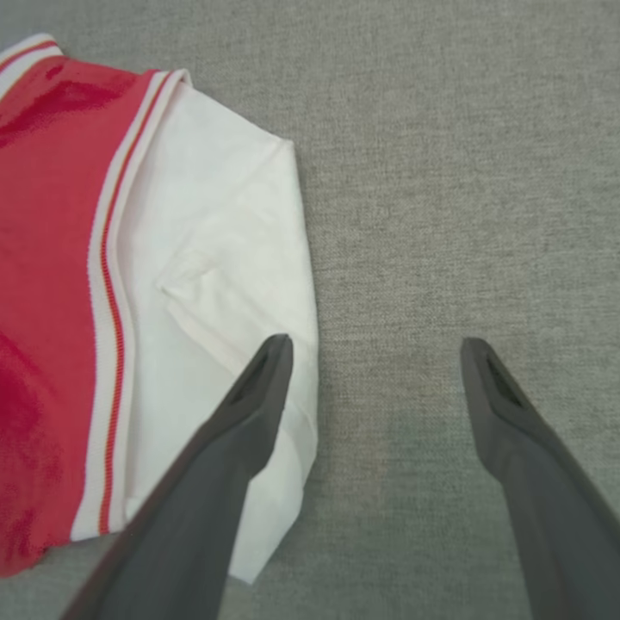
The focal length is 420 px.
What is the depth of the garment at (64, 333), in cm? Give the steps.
Actual span ≈ 17.7 cm
Opposite edges: (64, 57), (64, 542)
Apparent span = 542 − 57 = 485 px
Distance = focal length × actual span / apparent span = 420 × 17.7 / 485 = 15.3 cm
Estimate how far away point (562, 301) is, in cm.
12.9
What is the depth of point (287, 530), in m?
0.12
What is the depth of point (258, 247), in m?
0.13
